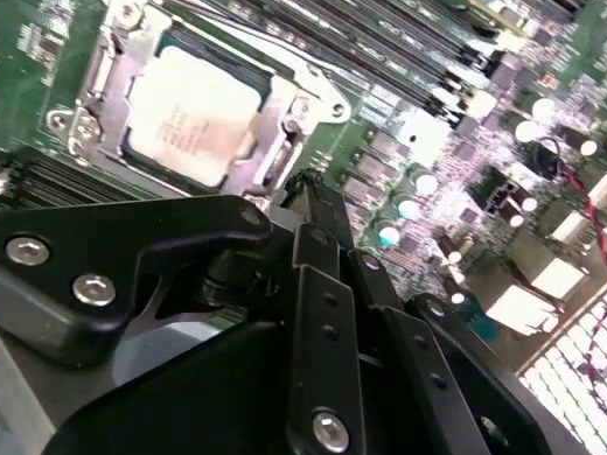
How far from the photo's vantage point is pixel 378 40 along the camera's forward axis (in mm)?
168

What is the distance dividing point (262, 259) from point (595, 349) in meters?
0.134

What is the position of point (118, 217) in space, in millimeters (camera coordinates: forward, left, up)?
(90, 37, 2)

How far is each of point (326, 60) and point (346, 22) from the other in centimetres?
1.4

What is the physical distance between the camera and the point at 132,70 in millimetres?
165

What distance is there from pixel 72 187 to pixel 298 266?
13.0 centimetres

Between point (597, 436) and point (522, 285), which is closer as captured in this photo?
point (597, 436)

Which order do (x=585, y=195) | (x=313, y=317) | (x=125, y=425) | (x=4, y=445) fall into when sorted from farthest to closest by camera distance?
1. (x=585, y=195)
2. (x=4, y=445)
3. (x=313, y=317)
4. (x=125, y=425)

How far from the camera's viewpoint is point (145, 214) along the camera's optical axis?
95 millimetres

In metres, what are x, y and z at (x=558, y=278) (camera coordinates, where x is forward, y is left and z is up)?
(0.184, -0.100, -0.020)

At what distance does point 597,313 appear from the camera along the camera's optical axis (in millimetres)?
177

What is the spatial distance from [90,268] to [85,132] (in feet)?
0.398

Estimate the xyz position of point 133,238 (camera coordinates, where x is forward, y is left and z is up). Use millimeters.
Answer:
(87, 32, -2)

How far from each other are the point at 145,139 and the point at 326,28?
0.258ft

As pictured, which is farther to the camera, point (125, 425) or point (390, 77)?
point (390, 77)

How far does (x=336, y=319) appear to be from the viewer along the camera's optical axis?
0.091 metres

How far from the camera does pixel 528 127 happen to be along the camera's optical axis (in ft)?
0.582

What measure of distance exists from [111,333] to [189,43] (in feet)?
0.409

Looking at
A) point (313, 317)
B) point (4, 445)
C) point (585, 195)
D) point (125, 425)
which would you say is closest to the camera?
point (125, 425)

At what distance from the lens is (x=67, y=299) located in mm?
68

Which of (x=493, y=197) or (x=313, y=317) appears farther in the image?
(x=493, y=197)

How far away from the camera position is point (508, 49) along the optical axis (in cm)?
15.6

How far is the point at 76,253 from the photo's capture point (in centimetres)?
7.6
